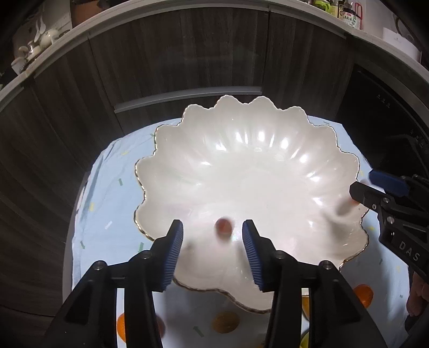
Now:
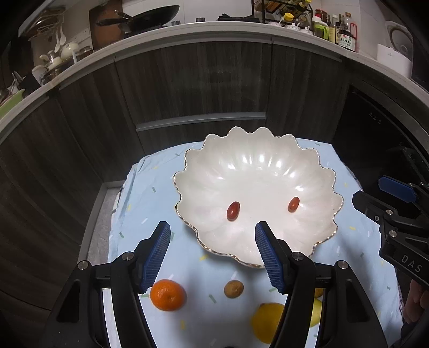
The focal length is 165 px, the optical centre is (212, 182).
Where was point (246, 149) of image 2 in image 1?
[239, 124]
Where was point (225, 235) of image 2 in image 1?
[211, 249]
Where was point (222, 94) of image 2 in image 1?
[211, 66]
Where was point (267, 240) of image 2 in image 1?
on the gripper
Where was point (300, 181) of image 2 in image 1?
[313, 168]
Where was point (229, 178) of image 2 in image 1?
[218, 163]
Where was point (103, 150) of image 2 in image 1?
[82, 137]
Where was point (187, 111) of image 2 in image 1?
[170, 87]
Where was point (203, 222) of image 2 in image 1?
hidden
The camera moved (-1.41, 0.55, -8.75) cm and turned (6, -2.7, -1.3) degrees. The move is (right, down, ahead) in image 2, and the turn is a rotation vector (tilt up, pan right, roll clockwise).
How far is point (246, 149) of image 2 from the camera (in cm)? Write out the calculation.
Match in image 1: (239, 124)
Lens distortion: small
With the camera's turn undone = (239, 124) rotated by (-6, 2.7, 1.3) degrees = (247, 143)
Parallax in y = 143 - 149 = -6 px, too small to triangulate
Depth ≈ 34.5 cm
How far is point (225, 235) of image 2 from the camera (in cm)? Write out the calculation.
Match in image 1: (211, 249)
Lens distortion: small
With the camera's turn undone = (211, 249) rotated by (-6, 2.7, 1.3) degrees = (217, 270)
Parallax in y = 270 - 235 = 35 px
Pixels from centre = 270 - 182 = 88 px
Depth = (focal length * move down - pixels from centre * move ahead) / parallax = (165 * 0.55 - 88 * (-8.75)) / 35 = (90.75 - (-770)) / 35 = 860.75 / 35 = 24.6 cm
